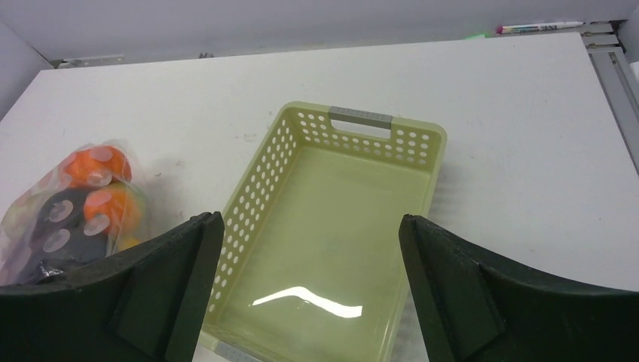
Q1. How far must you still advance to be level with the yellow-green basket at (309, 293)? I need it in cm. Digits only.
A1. 6

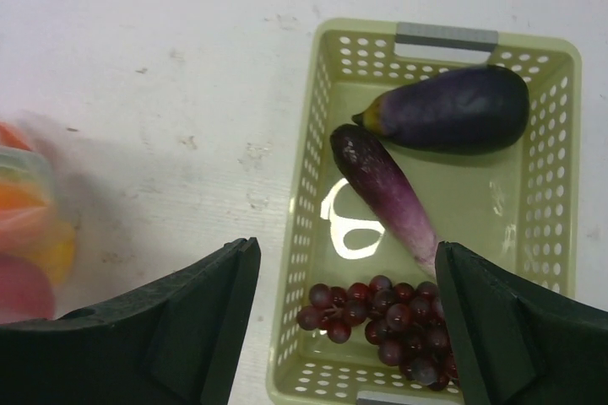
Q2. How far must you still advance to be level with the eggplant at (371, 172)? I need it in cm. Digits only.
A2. 14

